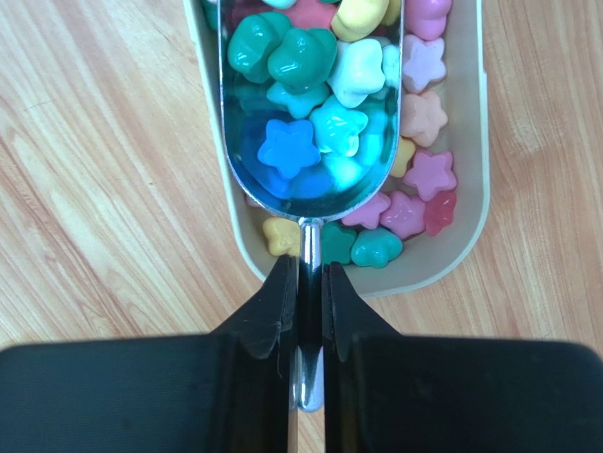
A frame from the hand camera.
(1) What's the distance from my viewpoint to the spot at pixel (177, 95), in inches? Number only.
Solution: 7.2
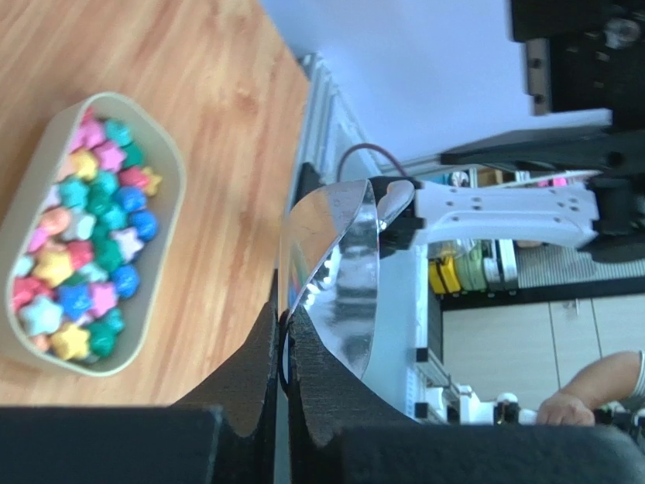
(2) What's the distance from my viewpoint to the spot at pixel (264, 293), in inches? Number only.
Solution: 21.9
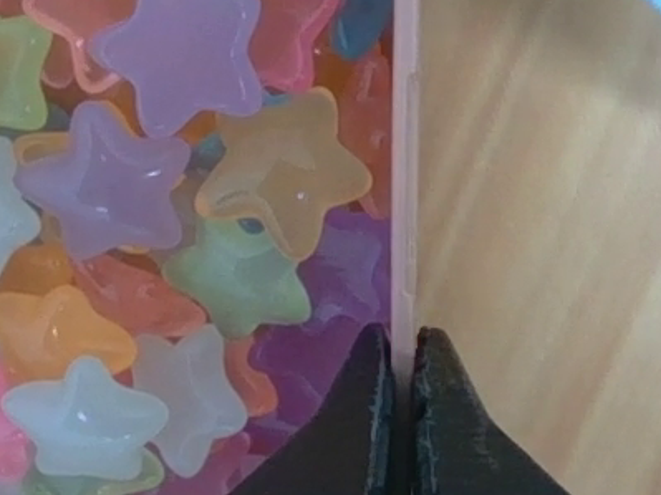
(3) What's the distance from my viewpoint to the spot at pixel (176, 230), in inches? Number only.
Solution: 5.9
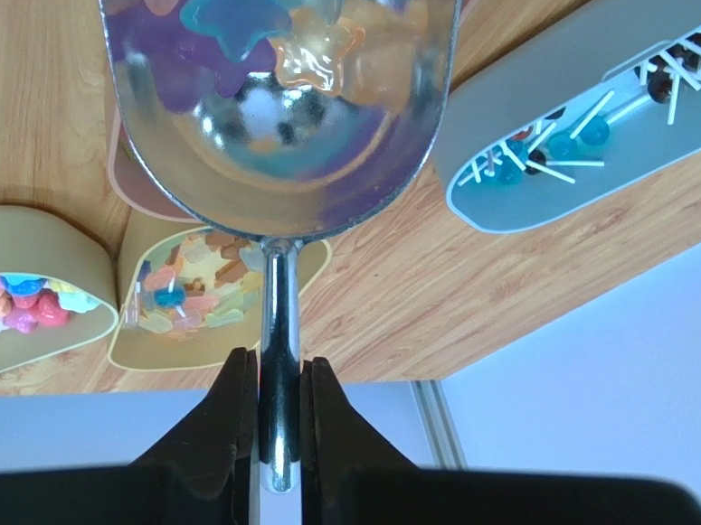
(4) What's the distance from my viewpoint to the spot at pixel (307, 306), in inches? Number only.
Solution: 18.9
